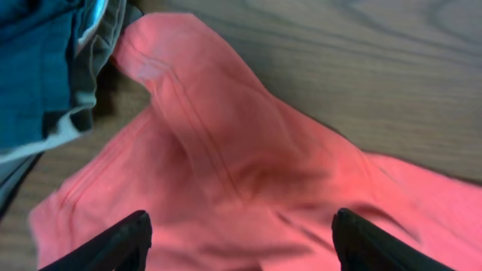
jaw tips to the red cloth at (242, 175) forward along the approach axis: 3.1 inches.
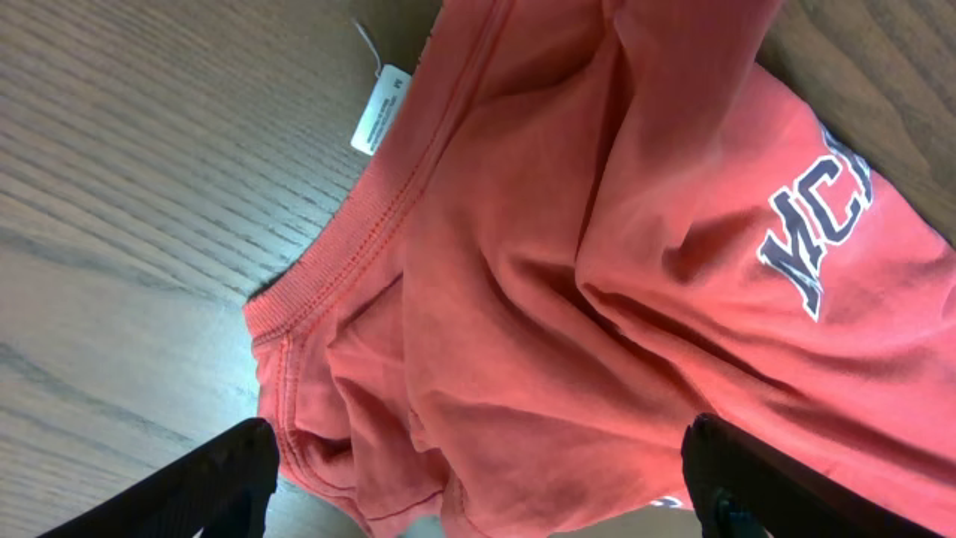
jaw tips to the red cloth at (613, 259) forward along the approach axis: 3.6 inches.
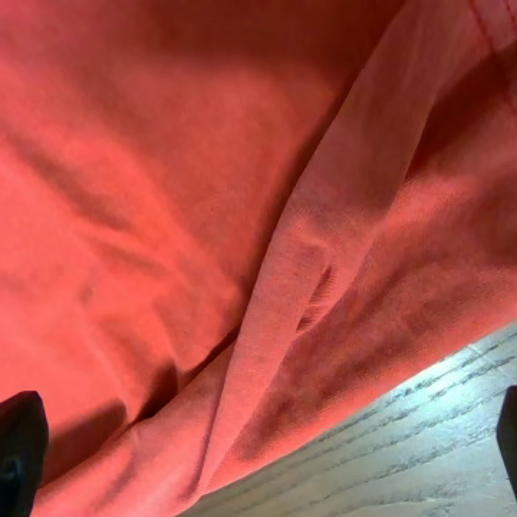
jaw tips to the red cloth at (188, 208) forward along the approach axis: 3.1 inches.
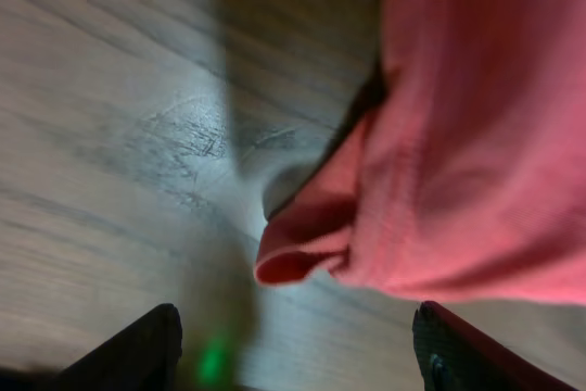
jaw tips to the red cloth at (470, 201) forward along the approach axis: 0.9 inches.
